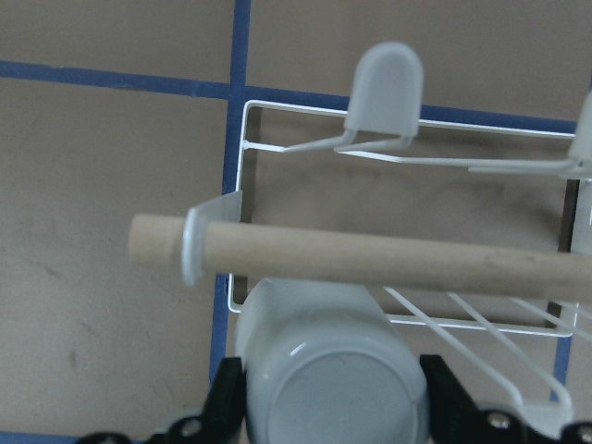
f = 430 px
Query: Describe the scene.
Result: A white wire rack with rounded end tabs is seen from above, over a tan surface crossed by blue lines. A pale wooden rod runs across the rack. Below the rod is a rounded white object, with blurry dark parts along the bottom edge.
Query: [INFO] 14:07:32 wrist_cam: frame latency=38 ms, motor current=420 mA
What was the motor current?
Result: 420 mA
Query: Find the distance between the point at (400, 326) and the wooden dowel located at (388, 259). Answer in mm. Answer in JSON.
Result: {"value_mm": 198}
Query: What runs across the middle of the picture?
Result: A wooden rod
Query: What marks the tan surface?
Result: Straight blue lines cross it in a grid-like pattern.
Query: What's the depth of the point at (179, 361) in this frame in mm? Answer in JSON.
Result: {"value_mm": 285}
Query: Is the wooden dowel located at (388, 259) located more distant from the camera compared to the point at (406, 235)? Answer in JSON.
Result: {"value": false}
